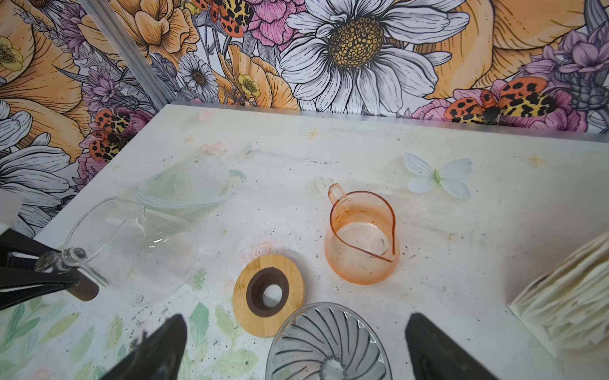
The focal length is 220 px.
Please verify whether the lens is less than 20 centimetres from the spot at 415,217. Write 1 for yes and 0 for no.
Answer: 0
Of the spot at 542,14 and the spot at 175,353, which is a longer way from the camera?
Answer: spot at 542,14
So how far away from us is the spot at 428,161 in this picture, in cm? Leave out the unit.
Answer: 40.5
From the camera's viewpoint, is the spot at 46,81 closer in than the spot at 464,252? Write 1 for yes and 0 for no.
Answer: 0
